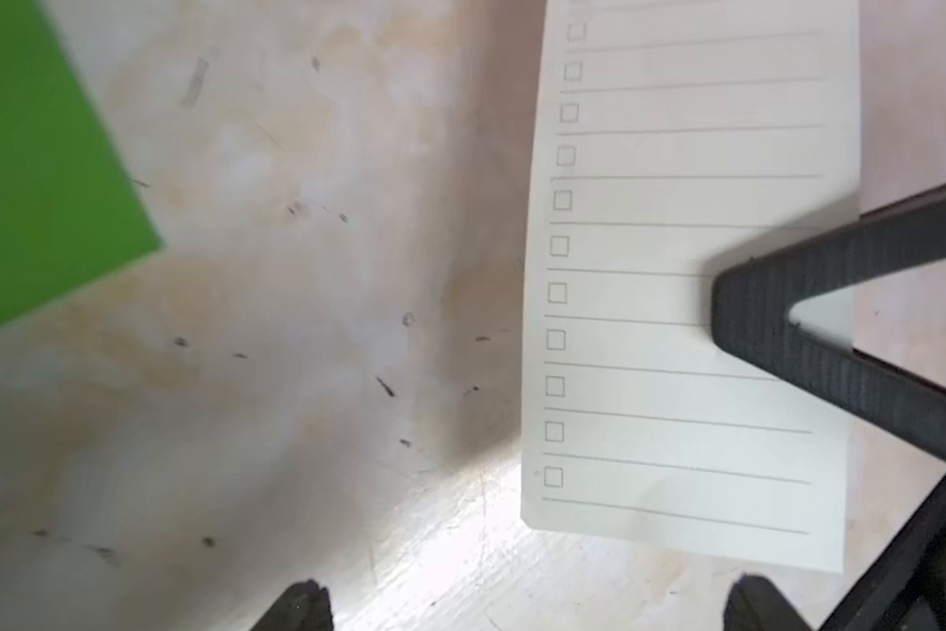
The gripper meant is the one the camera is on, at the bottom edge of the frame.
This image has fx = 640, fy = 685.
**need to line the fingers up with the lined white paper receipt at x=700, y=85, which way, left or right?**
Hmm, right.

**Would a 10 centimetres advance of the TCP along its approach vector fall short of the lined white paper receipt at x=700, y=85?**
no

